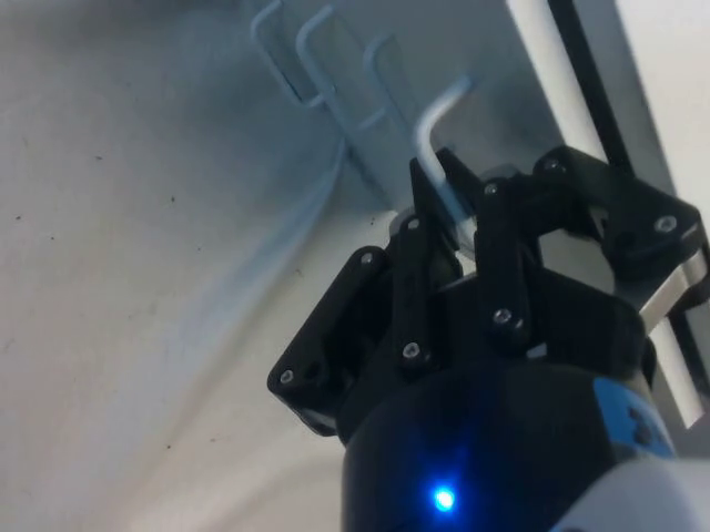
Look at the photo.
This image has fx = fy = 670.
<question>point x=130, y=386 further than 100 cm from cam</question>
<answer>no</answer>
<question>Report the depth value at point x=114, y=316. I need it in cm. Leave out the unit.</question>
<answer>50.5</answer>
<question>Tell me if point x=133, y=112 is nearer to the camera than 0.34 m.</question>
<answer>no</answer>
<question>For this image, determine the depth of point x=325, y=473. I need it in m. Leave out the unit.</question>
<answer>0.663</answer>
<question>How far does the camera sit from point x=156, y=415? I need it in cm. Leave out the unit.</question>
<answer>55.3</answer>
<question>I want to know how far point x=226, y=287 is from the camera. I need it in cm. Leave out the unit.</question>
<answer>53.6</answer>
